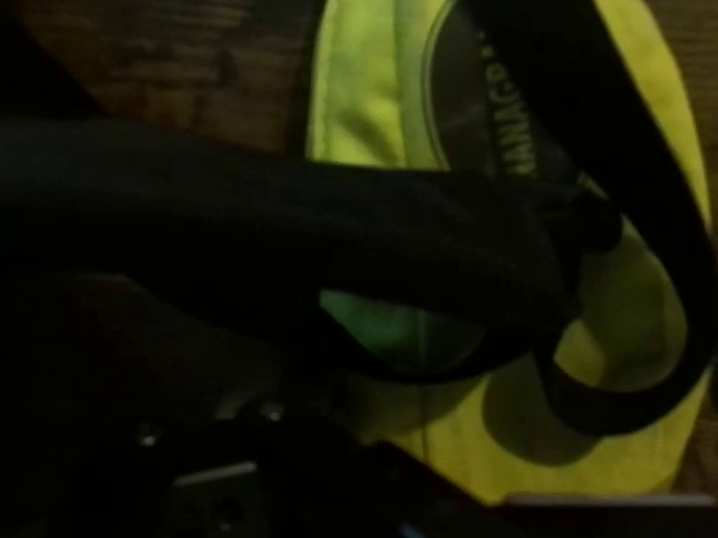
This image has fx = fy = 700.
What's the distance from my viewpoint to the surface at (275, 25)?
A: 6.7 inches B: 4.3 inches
A

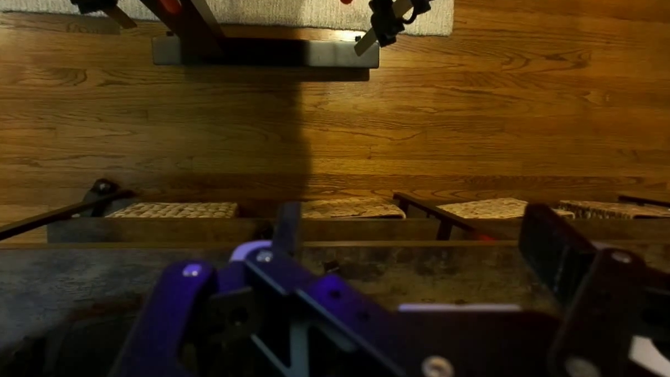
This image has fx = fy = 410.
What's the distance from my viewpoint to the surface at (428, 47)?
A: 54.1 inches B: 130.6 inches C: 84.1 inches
A

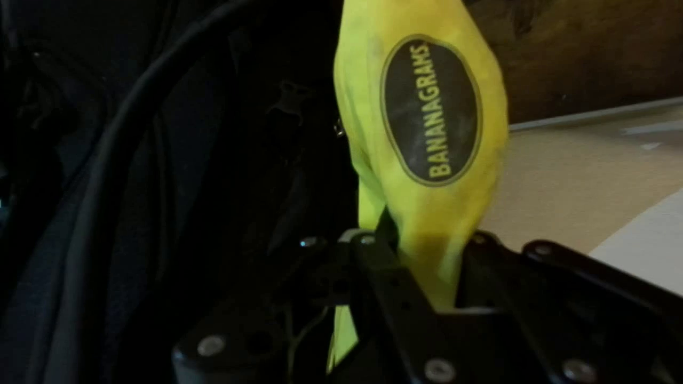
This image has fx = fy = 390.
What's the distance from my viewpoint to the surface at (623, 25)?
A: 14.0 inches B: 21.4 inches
A

